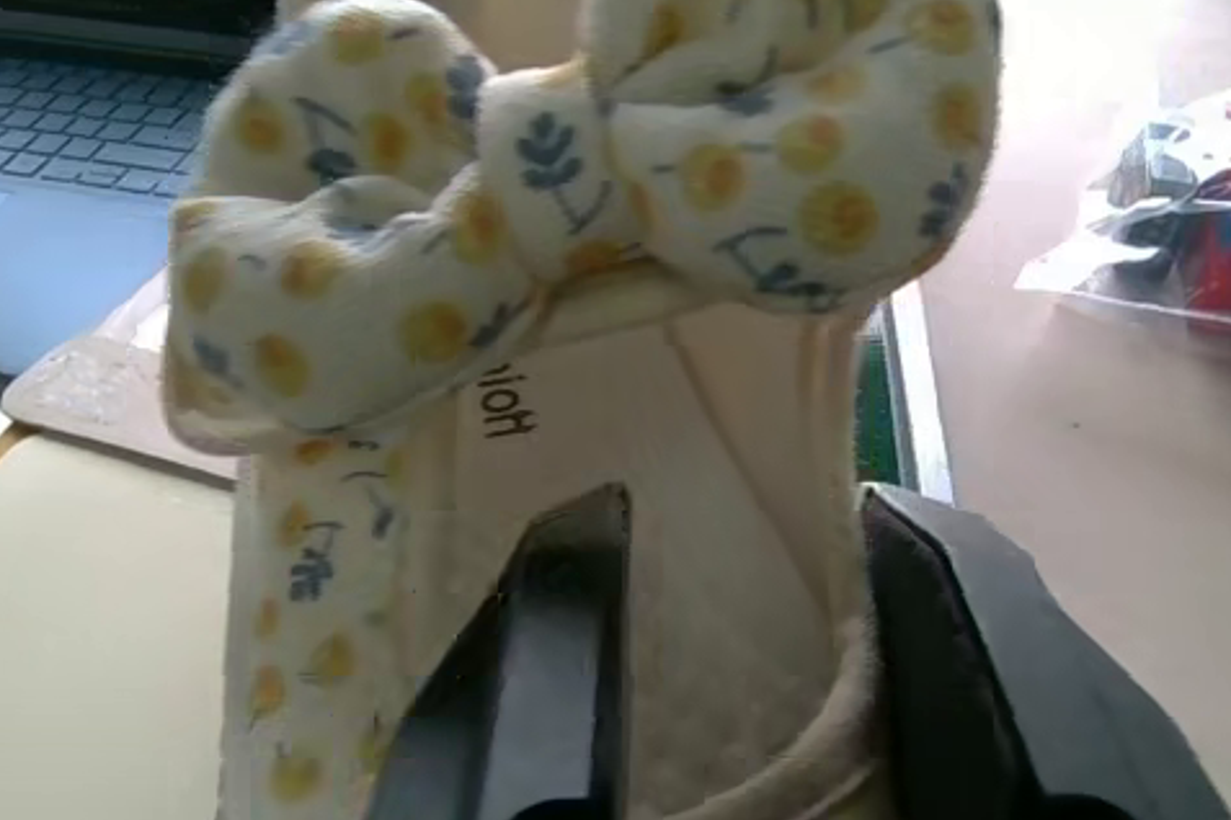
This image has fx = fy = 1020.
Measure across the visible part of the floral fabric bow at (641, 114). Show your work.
Physical size ≈ 7.1 cm
Opposite edges: (175, 229), (999, 26)
Apparent size = √((999 - 175)² + (229 - 26)²) = 849 px
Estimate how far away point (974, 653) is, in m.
0.07
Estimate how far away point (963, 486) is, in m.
0.24
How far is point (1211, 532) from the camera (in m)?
0.24
